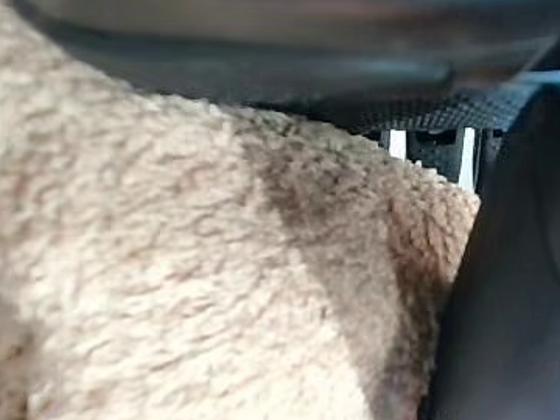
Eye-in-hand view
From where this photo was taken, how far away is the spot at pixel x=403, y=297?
~0.080 metres

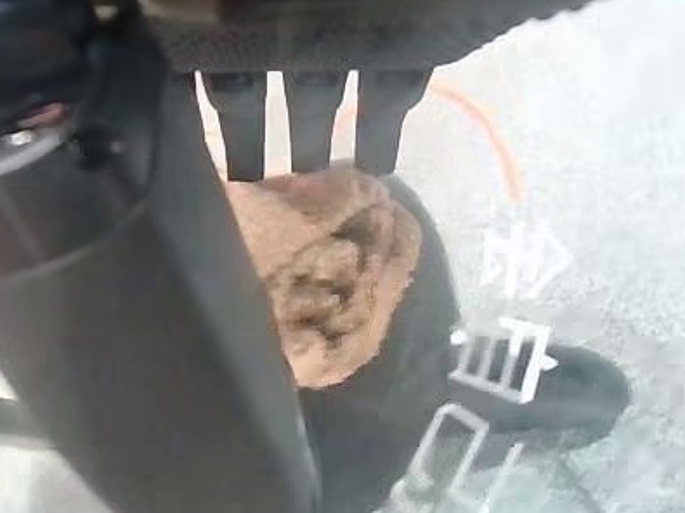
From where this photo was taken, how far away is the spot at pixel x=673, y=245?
~0.470 metres

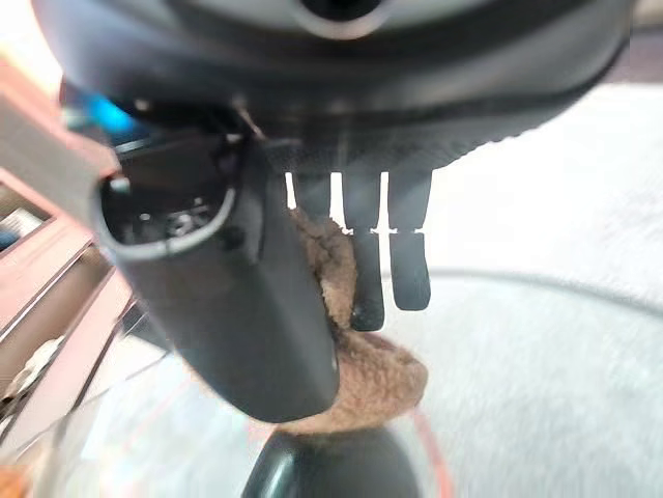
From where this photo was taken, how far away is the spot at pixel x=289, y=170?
~0.076 metres

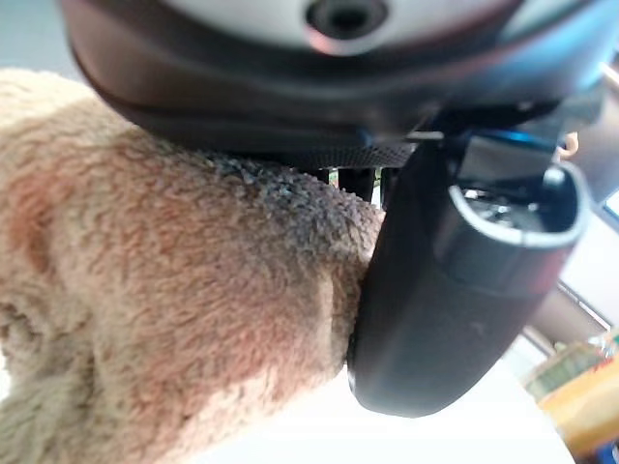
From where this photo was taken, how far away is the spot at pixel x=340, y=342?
~0.082 metres

